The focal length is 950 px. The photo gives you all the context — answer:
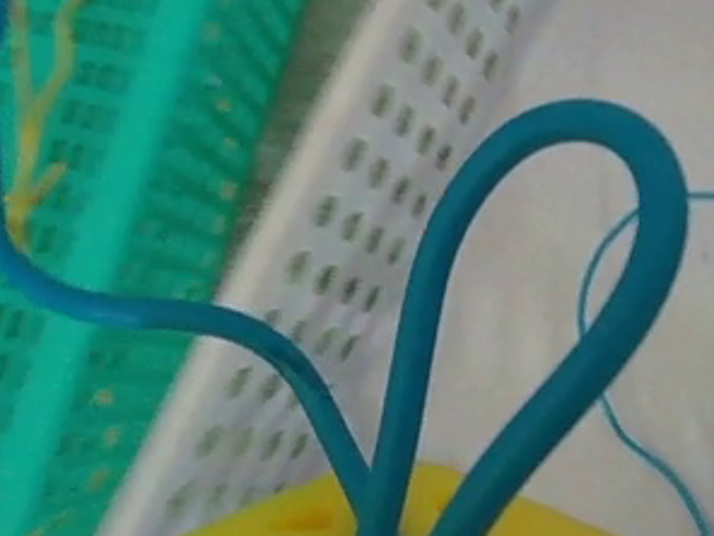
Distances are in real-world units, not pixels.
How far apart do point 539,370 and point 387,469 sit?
19.4 cm

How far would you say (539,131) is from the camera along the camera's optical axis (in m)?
0.065

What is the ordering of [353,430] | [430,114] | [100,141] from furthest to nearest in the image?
1. [100,141]
2. [353,430]
3. [430,114]

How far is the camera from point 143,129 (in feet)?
0.652

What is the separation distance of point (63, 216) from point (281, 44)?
10.0cm

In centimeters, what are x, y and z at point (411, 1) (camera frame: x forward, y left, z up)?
(21.1, -1.2, 6.1)

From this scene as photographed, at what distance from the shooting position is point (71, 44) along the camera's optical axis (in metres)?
0.339

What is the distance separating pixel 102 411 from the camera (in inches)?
8.86

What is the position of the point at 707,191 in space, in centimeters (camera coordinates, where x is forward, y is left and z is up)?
(25.1, -9.4, 2.1)

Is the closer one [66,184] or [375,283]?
[375,283]

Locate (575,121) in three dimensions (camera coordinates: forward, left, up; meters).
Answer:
(0.062, -0.015, 0.010)

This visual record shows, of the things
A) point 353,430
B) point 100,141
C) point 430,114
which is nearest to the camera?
point 430,114

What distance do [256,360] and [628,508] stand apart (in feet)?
0.341

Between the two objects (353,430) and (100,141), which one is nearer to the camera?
(353,430)

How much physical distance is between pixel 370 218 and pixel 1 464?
0.335 ft

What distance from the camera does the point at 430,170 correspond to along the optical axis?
25.8 centimetres

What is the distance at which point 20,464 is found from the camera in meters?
0.194

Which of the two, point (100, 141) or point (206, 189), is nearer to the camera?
point (206, 189)

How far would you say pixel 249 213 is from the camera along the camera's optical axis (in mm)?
301

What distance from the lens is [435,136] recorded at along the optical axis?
252 mm

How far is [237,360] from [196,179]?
59 millimetres

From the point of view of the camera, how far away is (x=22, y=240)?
1.082 ft

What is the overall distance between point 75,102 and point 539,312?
0.181 m
